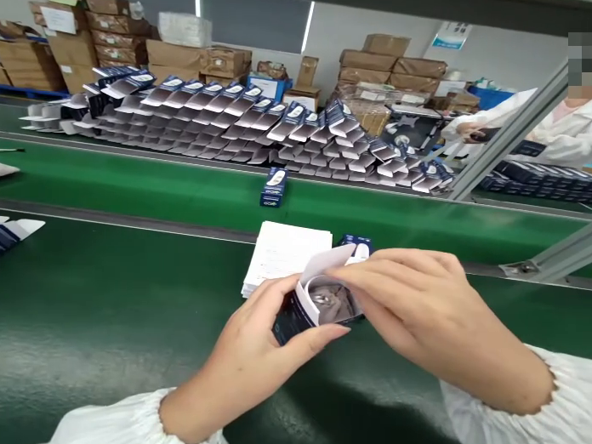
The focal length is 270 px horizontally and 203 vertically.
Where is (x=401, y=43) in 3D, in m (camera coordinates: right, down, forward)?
(1.145, -2.615, 3.034)

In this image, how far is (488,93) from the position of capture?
10.868 ft

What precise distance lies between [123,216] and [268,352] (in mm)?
441

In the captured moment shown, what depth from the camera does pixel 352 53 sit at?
2.598 metres

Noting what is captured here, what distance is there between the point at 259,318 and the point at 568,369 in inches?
7.44

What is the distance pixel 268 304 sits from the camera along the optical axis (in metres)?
0.203

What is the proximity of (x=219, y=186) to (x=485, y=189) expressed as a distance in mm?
886

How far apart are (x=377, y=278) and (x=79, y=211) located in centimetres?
54.5

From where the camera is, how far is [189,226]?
482mm

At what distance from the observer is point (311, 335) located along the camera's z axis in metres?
0.194

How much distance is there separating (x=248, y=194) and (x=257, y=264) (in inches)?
13.78

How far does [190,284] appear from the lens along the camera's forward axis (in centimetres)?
37.6

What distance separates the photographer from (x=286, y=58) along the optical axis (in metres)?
3.503

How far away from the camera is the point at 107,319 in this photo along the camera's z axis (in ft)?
1.050

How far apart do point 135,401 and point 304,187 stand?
1.997 feet

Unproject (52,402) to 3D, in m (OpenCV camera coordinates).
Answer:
(-0.242, 0.238, 0.249)

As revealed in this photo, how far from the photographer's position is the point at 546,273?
522 mm

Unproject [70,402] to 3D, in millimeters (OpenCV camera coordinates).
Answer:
(-226, 240, 253)
